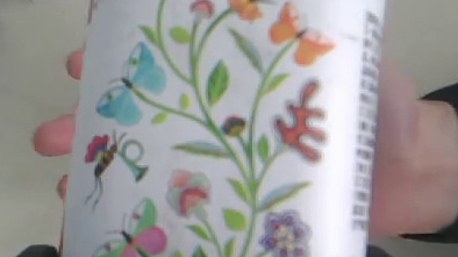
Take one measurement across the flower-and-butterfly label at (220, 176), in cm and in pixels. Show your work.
True size ≈ 4.9 cm
Endpoints: (72, 165), (362, 187)
Size in the image = √((362 − 72)² + (187 − 165)²) = 291 px
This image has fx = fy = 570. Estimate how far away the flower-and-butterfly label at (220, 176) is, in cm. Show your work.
Depth = focal length × true size ÷ size in the image = 570 × 4.9 ÷ 291 = 9.6 cm
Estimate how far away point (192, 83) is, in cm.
9.2
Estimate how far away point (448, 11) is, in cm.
41.9
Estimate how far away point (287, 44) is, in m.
0.093
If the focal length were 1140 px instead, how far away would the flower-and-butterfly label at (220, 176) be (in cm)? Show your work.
Depth = focal length × true size ÷ size in the image = 1140 × 4.9 ÷ 291 = 19.2 cm
